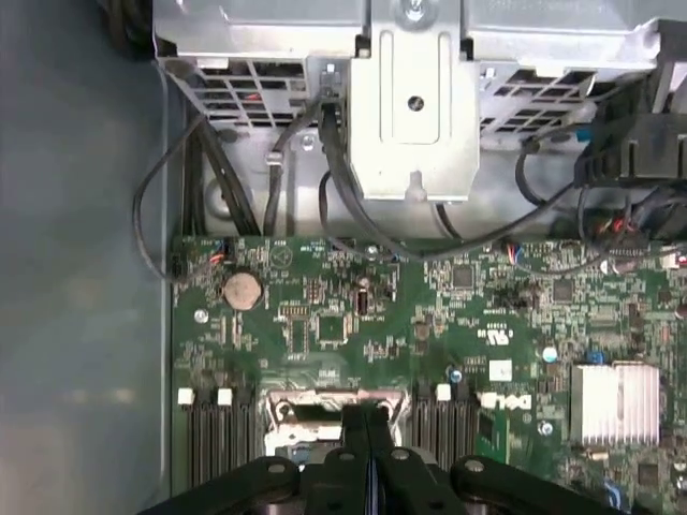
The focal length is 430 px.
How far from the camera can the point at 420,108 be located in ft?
0.519

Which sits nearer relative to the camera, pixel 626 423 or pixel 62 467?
pixel 62 467

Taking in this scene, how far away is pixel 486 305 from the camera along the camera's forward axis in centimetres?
24.1

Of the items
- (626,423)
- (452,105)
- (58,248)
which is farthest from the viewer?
(626,423)

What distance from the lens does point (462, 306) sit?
9.47 inches

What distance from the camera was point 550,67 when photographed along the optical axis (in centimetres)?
16.5

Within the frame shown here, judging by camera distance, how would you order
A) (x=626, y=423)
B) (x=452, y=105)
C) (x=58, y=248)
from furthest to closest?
(x=626, y=423), (x=452, y=105), (x=58, y=248)

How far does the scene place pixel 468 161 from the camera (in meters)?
0.158

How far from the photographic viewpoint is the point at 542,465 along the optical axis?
0.242 metres

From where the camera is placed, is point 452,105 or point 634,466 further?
point 634,466

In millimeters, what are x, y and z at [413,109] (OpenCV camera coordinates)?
(27, -57, 158)

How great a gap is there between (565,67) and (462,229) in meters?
0.107

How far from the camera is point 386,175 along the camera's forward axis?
157 mm

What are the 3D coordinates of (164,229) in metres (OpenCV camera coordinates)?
(-0.095, -0.018, 0.228)

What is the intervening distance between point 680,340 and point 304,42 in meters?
0.260

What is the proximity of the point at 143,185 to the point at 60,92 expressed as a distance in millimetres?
63

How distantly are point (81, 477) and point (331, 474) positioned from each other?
10.8cm

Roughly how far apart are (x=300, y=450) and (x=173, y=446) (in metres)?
0.071

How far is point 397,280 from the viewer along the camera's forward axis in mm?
239

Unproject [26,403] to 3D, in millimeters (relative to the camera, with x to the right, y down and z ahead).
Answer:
(-90, 41, 121)

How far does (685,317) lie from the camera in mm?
243

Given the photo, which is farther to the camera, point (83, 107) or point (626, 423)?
point (626, 423)
